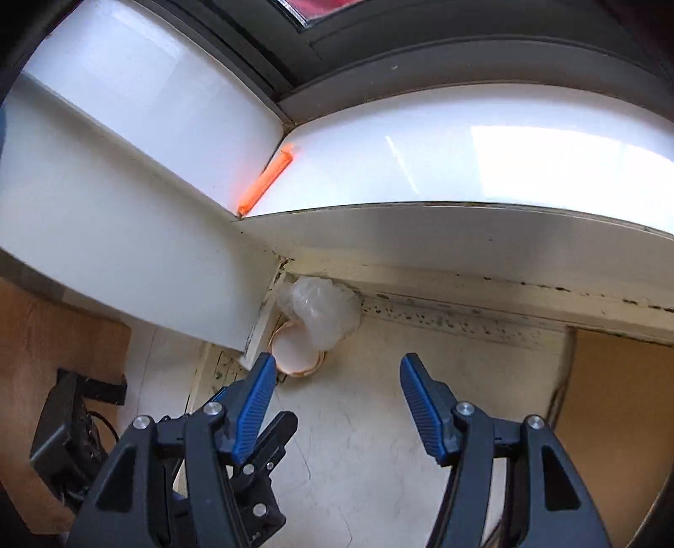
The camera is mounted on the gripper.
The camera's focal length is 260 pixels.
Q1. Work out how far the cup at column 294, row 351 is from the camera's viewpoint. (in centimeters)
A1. 22.7 centimeters

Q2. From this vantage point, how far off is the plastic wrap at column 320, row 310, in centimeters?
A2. 18.9 centimeters

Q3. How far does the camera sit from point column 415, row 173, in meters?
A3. 0.113 meters

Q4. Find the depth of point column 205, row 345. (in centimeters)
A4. 28.9 centimeters

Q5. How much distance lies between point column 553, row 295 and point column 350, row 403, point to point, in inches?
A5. 6.9 inches

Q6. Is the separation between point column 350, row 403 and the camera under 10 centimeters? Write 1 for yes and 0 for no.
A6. 0

